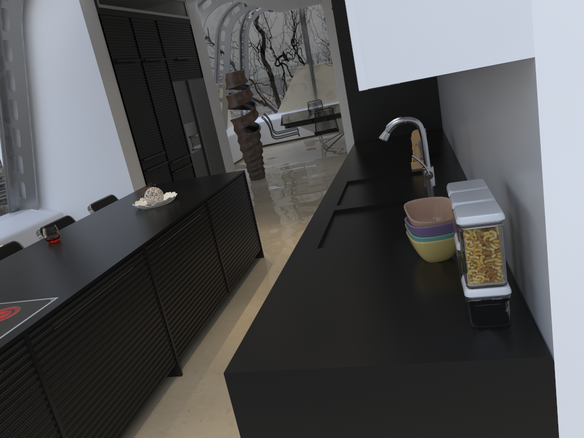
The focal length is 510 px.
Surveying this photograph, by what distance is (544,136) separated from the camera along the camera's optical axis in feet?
3.35

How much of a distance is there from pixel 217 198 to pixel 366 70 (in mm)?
2960

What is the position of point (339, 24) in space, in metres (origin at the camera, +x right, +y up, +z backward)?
(0.42, 1.74, -4.54)

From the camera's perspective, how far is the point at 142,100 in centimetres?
578

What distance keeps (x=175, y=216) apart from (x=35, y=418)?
5.22 ft

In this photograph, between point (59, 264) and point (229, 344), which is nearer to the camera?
point (59, 264)

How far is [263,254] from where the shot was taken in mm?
4899

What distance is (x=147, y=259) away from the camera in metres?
2.83

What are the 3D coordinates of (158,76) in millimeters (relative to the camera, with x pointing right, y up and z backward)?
(-1632, 1743, -6197)

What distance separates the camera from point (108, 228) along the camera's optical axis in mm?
3347

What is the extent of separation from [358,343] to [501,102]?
30.7 inches

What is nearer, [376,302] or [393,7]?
[393,7]

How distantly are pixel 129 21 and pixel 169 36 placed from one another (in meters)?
0.93

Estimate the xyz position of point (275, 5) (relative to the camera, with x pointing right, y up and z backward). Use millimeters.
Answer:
(-322, 4074, -9672)

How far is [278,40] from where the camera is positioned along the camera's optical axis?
12250 mm

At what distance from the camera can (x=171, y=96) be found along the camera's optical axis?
21.1 feet

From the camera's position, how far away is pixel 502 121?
1428mm

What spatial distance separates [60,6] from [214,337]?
370cm

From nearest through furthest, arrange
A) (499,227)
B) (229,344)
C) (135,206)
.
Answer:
1. (499,227)
2. (229,344)
3. (135,206)

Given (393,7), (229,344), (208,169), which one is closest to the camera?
(393,7)

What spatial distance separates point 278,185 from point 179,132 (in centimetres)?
196

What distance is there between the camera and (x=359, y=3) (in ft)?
3.33

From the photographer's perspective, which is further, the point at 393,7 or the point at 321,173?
the point at 321,173
